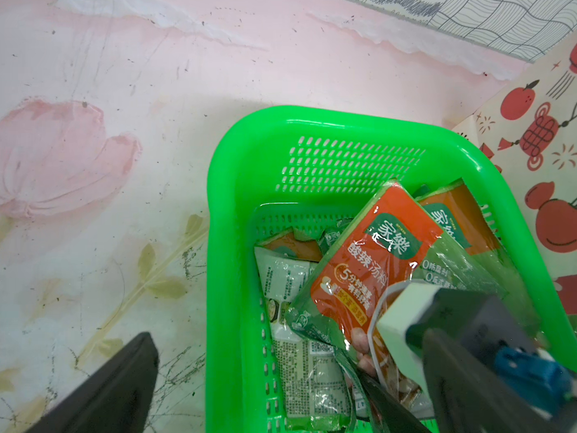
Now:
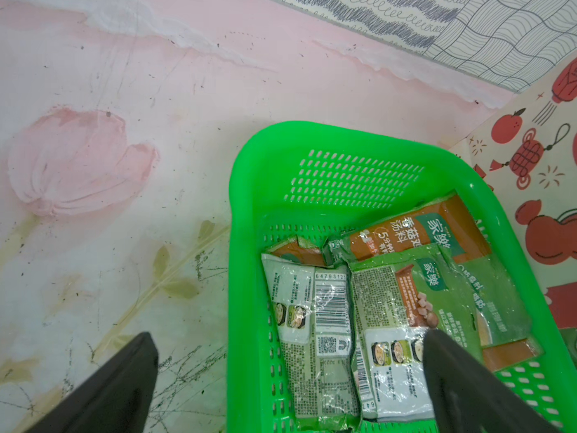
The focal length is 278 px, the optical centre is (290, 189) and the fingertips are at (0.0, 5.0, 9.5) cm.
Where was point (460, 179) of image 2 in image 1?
[467, 163]
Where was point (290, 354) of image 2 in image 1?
[282, 353]
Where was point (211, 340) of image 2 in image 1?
[201, 340]
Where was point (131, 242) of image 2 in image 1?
[113, 241]
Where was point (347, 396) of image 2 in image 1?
[340, 396]
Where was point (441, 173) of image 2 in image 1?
[445, 157]
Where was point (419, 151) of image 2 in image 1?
[421, 134]
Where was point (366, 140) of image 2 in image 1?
[362, 123]
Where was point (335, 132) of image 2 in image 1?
[328, 116]
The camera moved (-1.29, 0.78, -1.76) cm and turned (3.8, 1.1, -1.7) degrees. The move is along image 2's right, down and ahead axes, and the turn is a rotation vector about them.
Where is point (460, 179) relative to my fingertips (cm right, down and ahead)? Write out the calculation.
In image 1: (467, 163)
Lens distortion: small
Without the rotation = (467, 163) rotated by (-3.8, -1.1, 1.7) degrees = (459, 187)
Parallax in y = 187 − 179 = 8 px, too small to triangulate
Depth by eye ≈ 28.1 cm
Right of the camera ≈ 17.3 cm
Down from the camera ≈ -0.9 cm
From the fingertips = (right, down, depth) − fingertips = (17.3, -0.9, 28.1) − (0.0, 5.0, 9.5) = (17.3, -5.9, 18.6) cm
Between the fingers? no
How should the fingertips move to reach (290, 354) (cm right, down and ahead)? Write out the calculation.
In image 1: (282, 353)
Lens distortion: small
Without the rotation = (282, 353) rotated by (-3.8, -1.1, 1.7) degrees = (271, 379)
Parallax in y = 379 − 354 = 25 px
Pixels from centre = 379 − 189 = 190 px
Depth = (focal length × move down − pixels from centre × move ahead) ÷ parallax = (278 × 0.78 − 190 × (-1.76)) ÷ 25 = (216.84 − (-334.4)) ÷ 25 = 551.24 ÷ 25 = 22.0 cm
Right of the camera ≈ 0.1 cm
Down from the camera ≈ 12.3 cm
From the fingertips = (right, down, depth) − fingertips = (0.1, 12.3, 22.0) − (0.0, 5.0, 9.5) = (0.1, 7.3, 12.5) cm
Between the fingers? no
